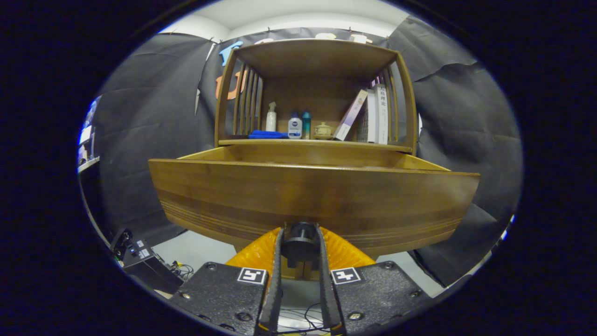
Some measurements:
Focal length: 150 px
real distance the surface at (326, 179) to the surface at (346, 110): 63 centimetres.
pixel of the wooden drawer: (312, 196)
